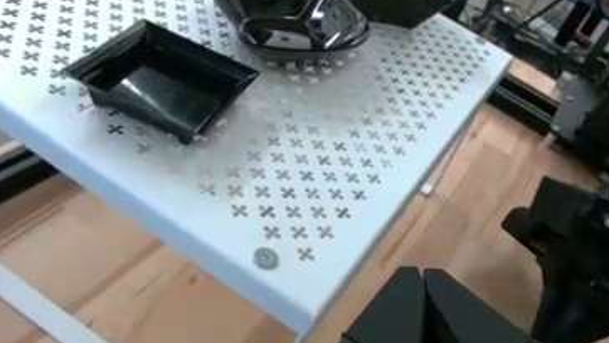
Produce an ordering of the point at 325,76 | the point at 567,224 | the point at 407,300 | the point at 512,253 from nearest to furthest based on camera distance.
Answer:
1. the point at 407,300
2. the point at 325,76
3. the point at 567,224
4. the point at 512,253

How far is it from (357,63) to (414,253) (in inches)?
7.33

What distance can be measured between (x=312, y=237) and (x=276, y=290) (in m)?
0.03

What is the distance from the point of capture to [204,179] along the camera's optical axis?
228mm

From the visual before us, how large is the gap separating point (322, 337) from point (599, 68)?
2.009 ft

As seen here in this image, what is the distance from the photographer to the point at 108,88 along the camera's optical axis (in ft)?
0.80

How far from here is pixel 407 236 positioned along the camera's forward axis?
46.2cm

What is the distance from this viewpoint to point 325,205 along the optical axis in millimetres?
235

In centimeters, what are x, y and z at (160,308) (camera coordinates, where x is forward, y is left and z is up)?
(35.3, 8.9, -8.7)

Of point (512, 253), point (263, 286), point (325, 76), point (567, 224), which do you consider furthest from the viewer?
point (512, 253)

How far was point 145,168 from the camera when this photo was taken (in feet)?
0.73

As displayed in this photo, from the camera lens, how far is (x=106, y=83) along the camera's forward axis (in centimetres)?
24.4

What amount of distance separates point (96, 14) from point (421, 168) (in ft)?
0.59

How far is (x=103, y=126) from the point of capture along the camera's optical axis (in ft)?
0.77

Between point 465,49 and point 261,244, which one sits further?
point 465,49

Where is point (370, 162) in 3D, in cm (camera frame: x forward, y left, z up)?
(26.8, -3.3, 0.4)

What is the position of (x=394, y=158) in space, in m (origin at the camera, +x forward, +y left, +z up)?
(0.274, -0.046, 0.006)

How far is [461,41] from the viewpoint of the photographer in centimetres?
41.1

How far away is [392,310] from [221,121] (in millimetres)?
188

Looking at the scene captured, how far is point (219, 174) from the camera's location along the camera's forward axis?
23.3 cm

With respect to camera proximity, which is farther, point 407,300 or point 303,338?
point 303,338

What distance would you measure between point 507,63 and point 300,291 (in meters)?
0.29

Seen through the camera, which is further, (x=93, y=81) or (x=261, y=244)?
(x=93, y=81)
